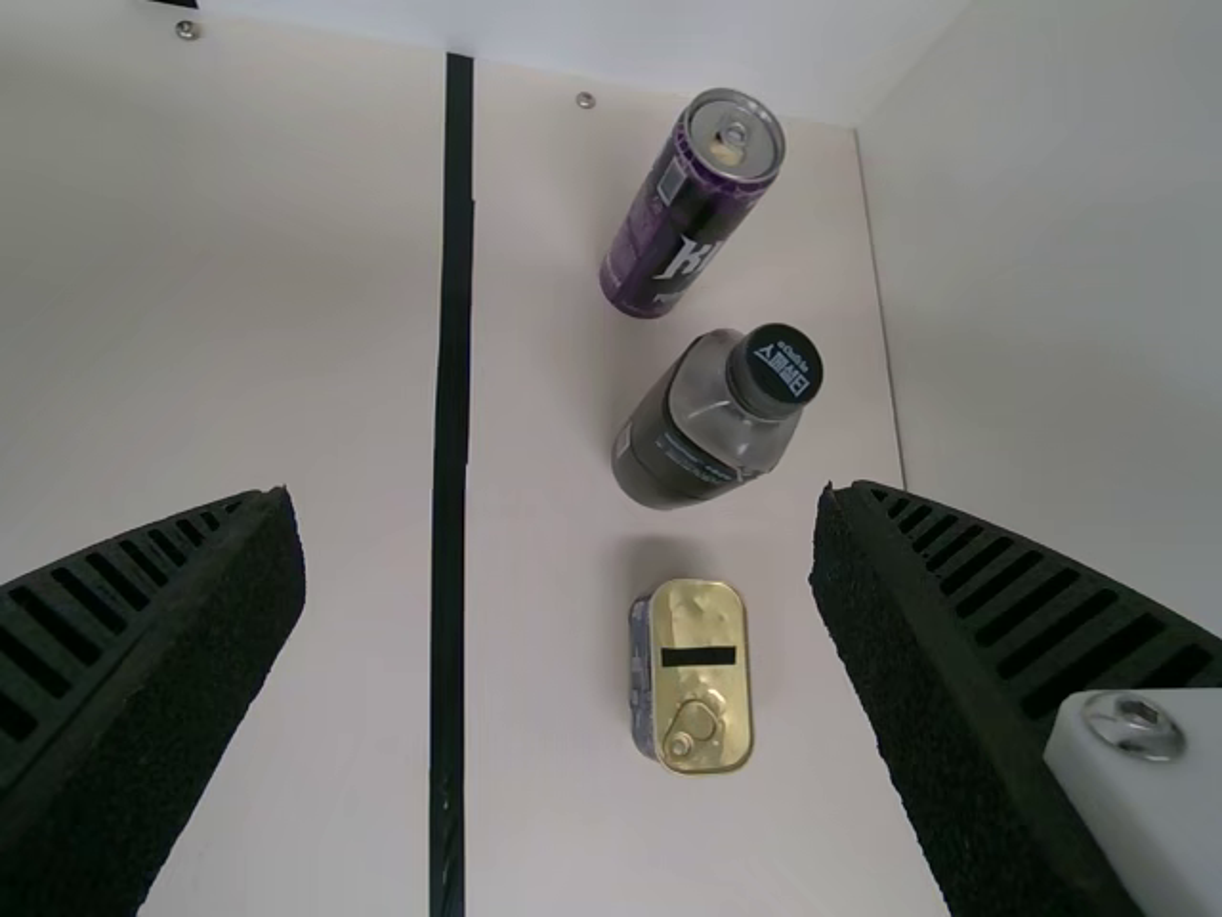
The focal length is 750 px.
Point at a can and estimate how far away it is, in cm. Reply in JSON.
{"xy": [690, 205], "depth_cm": 38.3}
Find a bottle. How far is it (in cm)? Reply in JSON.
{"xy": [690, 430], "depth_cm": 35.5}
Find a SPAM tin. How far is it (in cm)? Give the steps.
Location: (690, 679)
Edge pixels: (683, 579), (695, 775)
Span in pixels = √((695 - 683)² + (775 - 579)²) = 196 px
Actual span ≈ 10.0 cm
Distance = focal length × actual span / span in pixels = 750 × 10.0 / 196 = 38.3 cm
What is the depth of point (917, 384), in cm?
52.1
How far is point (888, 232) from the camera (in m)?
0.557
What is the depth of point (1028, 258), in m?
0.436
